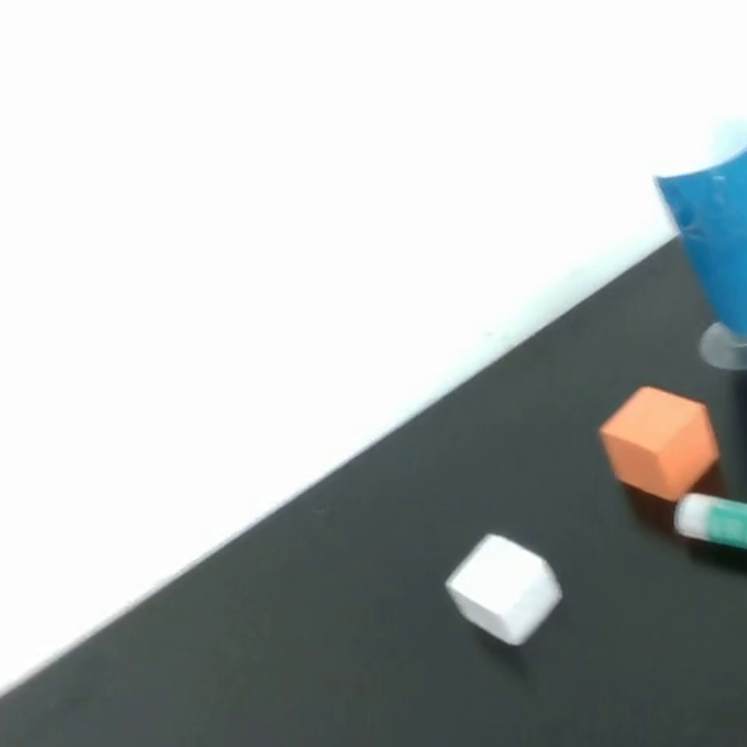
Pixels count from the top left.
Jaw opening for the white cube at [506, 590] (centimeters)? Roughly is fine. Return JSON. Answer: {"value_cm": 5}
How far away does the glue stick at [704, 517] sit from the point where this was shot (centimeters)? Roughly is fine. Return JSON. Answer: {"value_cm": 43}
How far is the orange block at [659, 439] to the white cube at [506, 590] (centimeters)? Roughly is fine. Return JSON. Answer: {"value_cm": 10}
